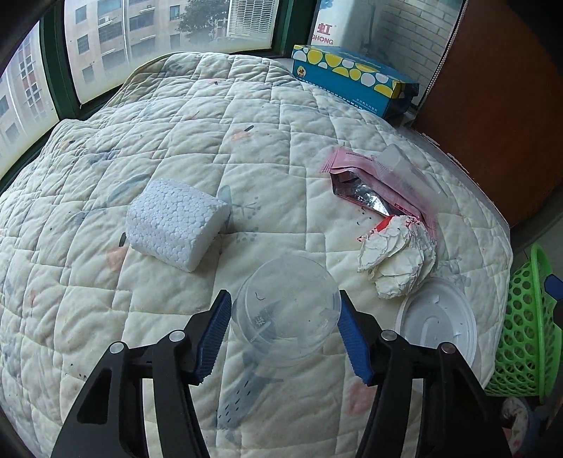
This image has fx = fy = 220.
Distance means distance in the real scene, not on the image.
distance from point (x=359, y=371) to point (x=350, y=180) ... 0.15 meters
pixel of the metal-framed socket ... not in this picture
point (x=404, y=313) distance from the pink foil pouch at (x=355, y=169) ... 0.12 meters
foam block pixel ... (x=176, y=226)
the crumpled paper ball z distance from camera ... 0.12 meters
farther from viewpoint the white quilt at (x=211, y=123) vs point (x=176, y=160) ... the white quilt at (x=211, y=123)
